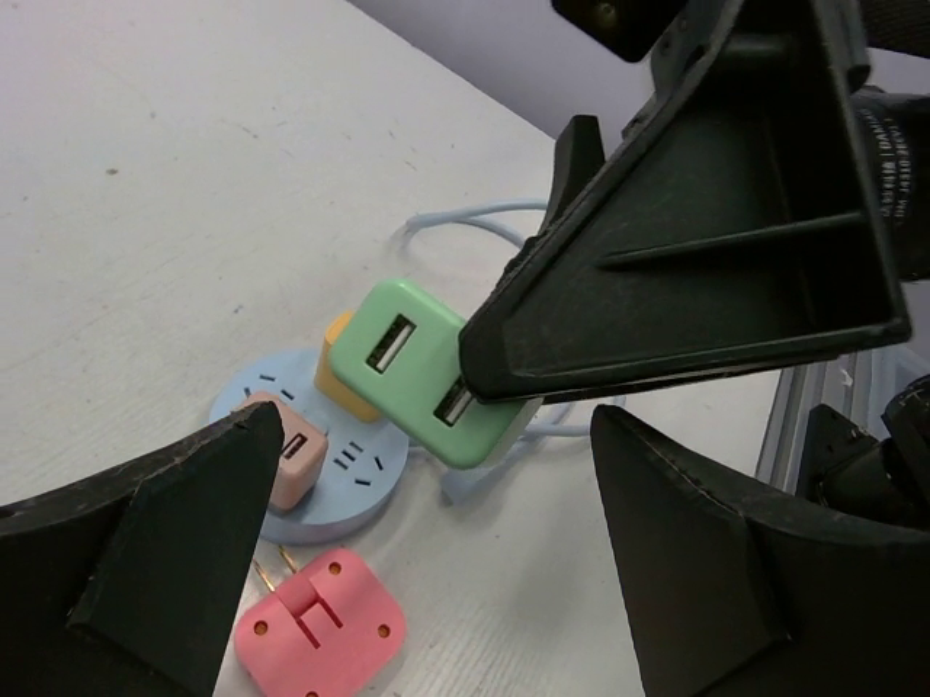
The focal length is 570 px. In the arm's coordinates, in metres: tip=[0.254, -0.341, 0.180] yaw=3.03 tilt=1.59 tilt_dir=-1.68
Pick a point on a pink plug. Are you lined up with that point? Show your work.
Pink plug: at (330, 625)
Spot straight below the gripper: (433, 417)
Error right in the picture ≈ 0.002 m
Error up in the picture ≈ -0.013 m
Picture right, in the arm's axes = (cos(yaw), sin(yaw)) = (cos(3.03), sin(3.03)) = (-0.994, 0.111)
Picture up, in the arm's axes = (-sin(yaw), cos(yaw)) = (-0.111, -0.994)
Move = error right × picture right + error up × picture up = 0.002 × (-0.994, 0.111) + (-0.013) × (-0.111, -0.994) = (-0.001, 0.013) m
Goal = tip + move = (0.254, -0.341) + (-0.001, 0.013) = (0.253, -0.328) m
Length of the move = √((-0.001)² + 0.013²) = 0.013 m
Lined up (within 0.02 m)? 0.013 < 0.02, so yes
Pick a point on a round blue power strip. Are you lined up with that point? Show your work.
Round blue power strip: at (366, 453)
Spot straight below the gripper: (433, 417)
Error right in the picture ≈ 0.007 m (measured in the arm's xy plane; from this camera angle, the point appears left of the landing spot)
Error up in the picture ≈ 0.065 m (measured in the arm's xy plane; from this camera angle, the point appears below the landing spot)
Picture right, in the arm's axes = (cos(yaw), sin(yaw)) = (cos(3.03), sin(3.03)) = (-0.994, 0.111)
Picture up, in the arm's axes = (-sin(yaw), cos(yaw)) = (-0.111, -0.994)
Move = error right × picture right + error up × picture up = 0.007 × (-0.994, 0.111) + 0.065 × (-0.111, -0.994) = (-0.014, -0.064) m
Goal = tip + move = (0.254, -0.341) + (-0.014, -0.064) = (0.240, -0.405) m
Length of the move = √((-0.014)² + (-0.064)²) = 0.066 m
Lined up (within 0.02 m)? 0.066 ≥ 0.02, so no
